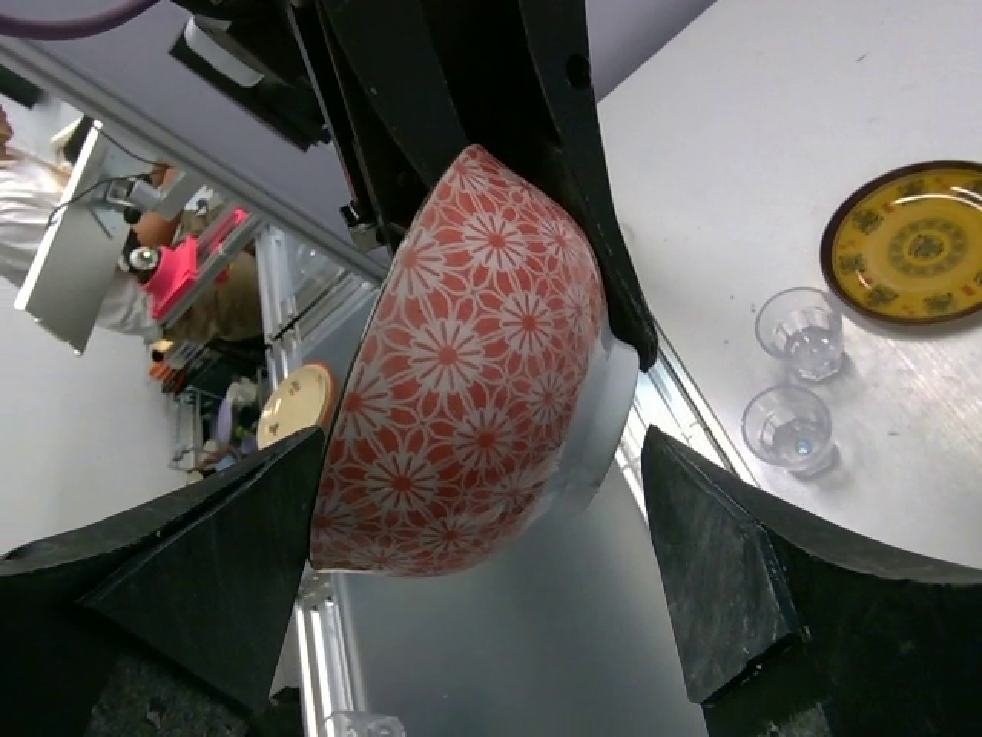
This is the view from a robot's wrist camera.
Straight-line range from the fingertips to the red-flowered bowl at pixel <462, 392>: 4 cm.
